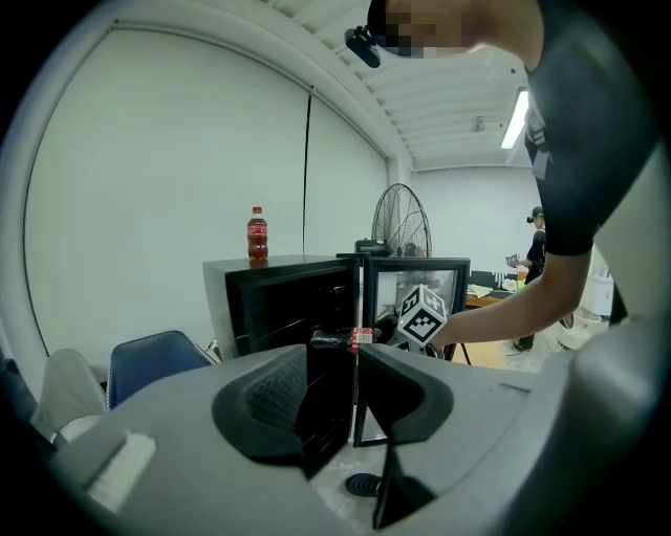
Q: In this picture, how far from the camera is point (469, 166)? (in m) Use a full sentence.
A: The distance from the camera to point (469, 166) comes out to 2.22m.
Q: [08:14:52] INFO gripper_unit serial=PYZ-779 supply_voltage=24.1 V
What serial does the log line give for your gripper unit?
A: The log line gives the serial as PYZ-779.
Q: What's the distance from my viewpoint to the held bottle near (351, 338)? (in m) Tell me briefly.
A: The held bottle near (351, 338) is at a depth of 0.33m.
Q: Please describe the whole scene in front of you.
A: My dark gripper jaws are in the foreground, facing a black cabinet with its framed door open and a bottle with a red cap on top. A person in a dark short-sleeved shirt reaches in from the right, near a white cube with black square markers. Behind them are a large fan, some chairs and another person in dark clothes.
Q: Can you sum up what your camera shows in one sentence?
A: A person leans in beside an open black cabinet with a glass-panelled door, while a bottle stands on top of it and my gripper jaws are in the foreground.
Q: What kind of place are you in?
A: I'm in an indoor room with pale walls and a white ceiling, set up like a workspace.
